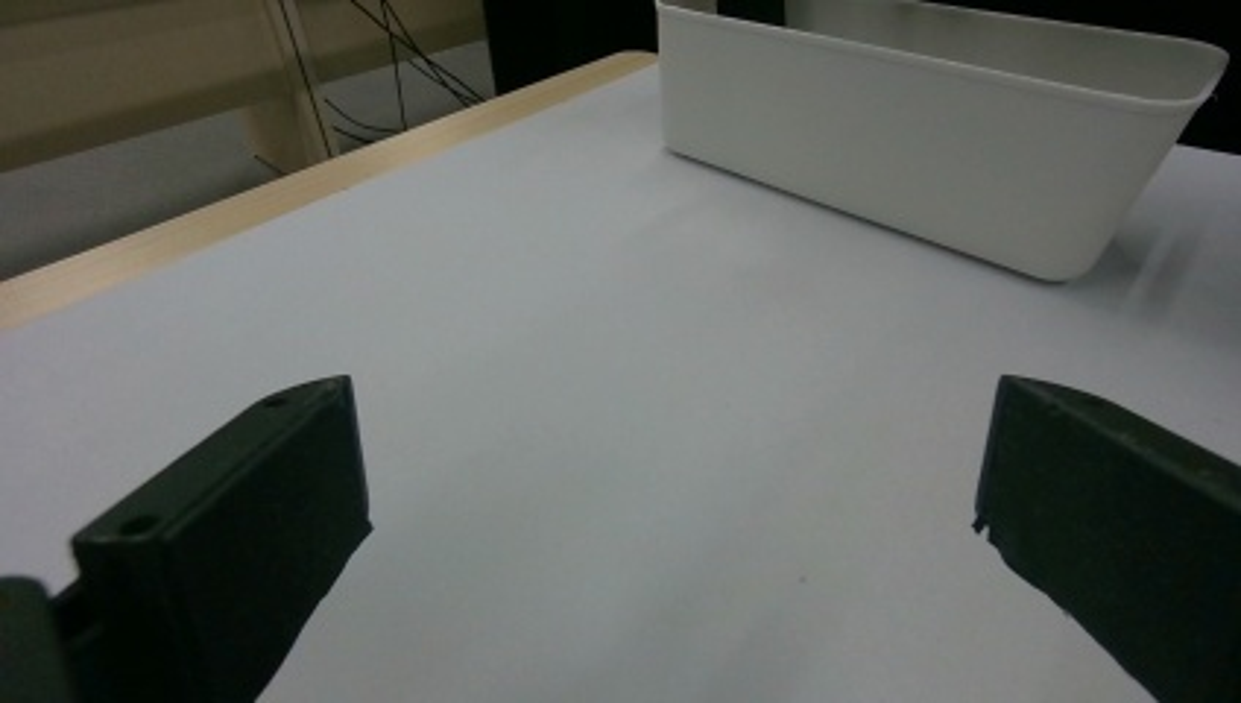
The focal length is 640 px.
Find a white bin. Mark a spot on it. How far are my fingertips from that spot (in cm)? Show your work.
Where the fingertips would meet: pixel (674, 394), depth ≈ 11.4 cm
White bin: pixel (976, 124), depth ≈ 30.0 cm
Ahead = object depth - fingertip depth = 30.0 - 11.4 = 18.6 cm
Right of the fingertips ≈ 16.0 cm
Down from the fingertips ≈ -11.6 cm
Distance = sqrt(ahead^2 + right^2 + down^2) = sqrt(18.6^2 + 16.0^2 + (-11.6)^2) = 27.1 cm
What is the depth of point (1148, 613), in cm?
6.8
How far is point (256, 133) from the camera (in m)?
1.84
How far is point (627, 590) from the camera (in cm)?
20.3
